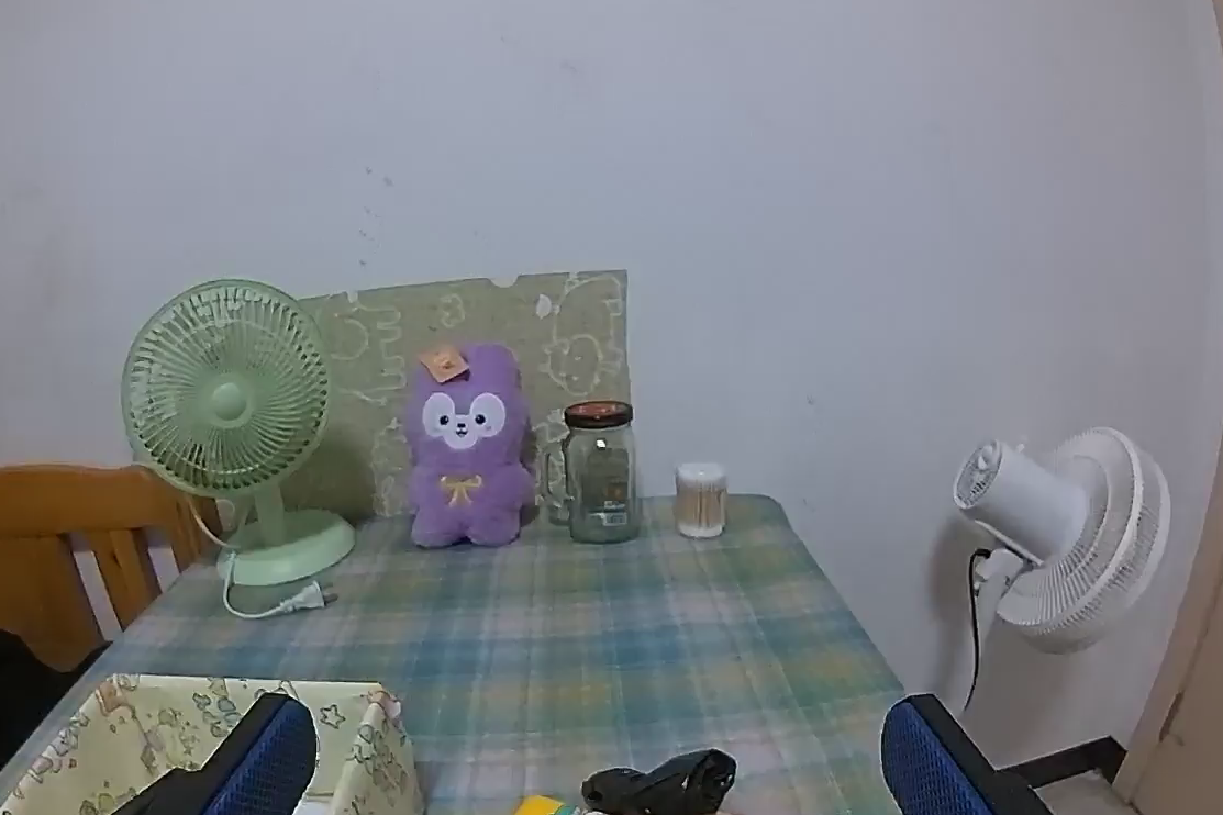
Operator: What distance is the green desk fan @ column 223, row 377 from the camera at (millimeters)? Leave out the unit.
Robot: 556
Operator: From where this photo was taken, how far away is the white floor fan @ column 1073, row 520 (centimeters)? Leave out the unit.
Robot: 65.9
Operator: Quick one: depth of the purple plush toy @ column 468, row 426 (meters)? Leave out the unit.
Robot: 0.718
